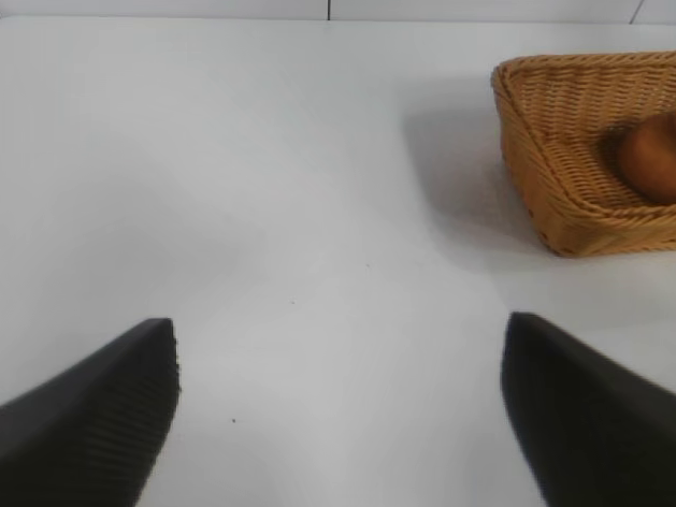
Q1. Give the pixel coordinates of the basket.
A1. (x=554, y=199)

Q2. Estimate the true distance between the point at (x=146, y=450) and the point at (x=478, y=245). Measure in centimetres. Roughly is fine. Number only.
A2. 39

Q3. Please give distance of the point at (x=36, y=55) from the point at (x=547, y=433). Measure in centimetres. Roughly is fine. Number only.
A3. 66

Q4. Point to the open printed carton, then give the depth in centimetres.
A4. open printed carton not visible

